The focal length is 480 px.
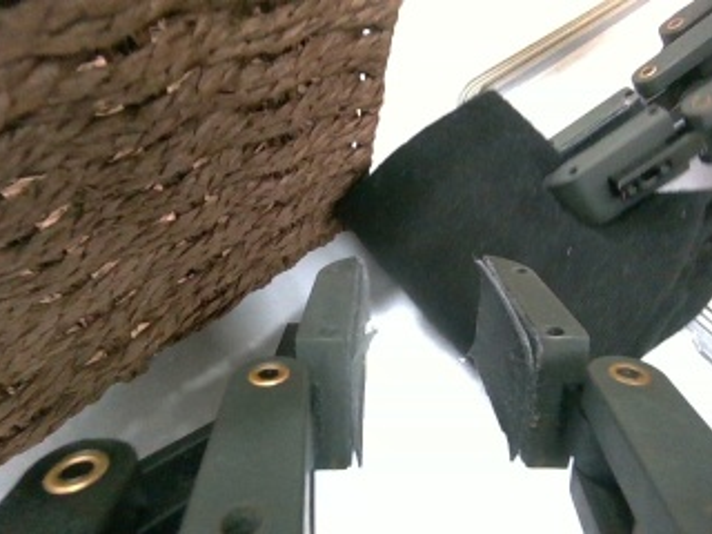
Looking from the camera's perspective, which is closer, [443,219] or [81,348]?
[81,348]

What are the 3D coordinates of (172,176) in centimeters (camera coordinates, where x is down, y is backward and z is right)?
(-1.7, -9.2, -3.4)

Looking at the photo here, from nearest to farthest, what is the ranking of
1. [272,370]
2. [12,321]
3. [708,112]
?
[272,370] < [12,321] < [708,112]

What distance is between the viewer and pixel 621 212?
0.141 metres

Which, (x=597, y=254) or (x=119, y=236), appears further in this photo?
(x=597, y=254)

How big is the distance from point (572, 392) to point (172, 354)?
10.9 cm

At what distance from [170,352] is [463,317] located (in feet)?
0.273

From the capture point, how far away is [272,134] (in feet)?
0.332

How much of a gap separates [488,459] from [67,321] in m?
0.110

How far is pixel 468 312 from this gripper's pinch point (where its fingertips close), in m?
0.026

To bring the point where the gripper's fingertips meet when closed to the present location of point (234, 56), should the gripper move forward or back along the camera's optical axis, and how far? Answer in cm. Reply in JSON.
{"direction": "back", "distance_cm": 3.5}

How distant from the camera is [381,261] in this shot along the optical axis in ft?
0.468

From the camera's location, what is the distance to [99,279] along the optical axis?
0.330ft

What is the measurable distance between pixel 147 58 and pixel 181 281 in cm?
6.3

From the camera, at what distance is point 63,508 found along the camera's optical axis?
49 mm

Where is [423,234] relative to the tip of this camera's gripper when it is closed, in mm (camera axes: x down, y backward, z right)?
(-17, -24, 5)

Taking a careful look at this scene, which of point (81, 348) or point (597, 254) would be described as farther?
point (597, 254)

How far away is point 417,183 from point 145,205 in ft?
0.238

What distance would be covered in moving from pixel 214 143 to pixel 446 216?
0.072 m

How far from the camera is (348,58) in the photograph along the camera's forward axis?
9.9cm

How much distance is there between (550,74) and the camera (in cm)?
21.2

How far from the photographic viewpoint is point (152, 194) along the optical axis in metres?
0.092

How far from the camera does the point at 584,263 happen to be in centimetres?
13.8

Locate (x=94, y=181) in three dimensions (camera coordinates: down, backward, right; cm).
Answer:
(-1.4, -8.0, -4.2)

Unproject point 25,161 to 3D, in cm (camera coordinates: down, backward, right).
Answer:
(-1.4, -6.7, -4.5)

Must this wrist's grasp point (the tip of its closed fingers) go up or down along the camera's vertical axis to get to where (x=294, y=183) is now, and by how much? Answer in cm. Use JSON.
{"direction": "up", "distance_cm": 2.8}

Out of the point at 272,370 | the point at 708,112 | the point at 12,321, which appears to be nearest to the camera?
the point at 272,370
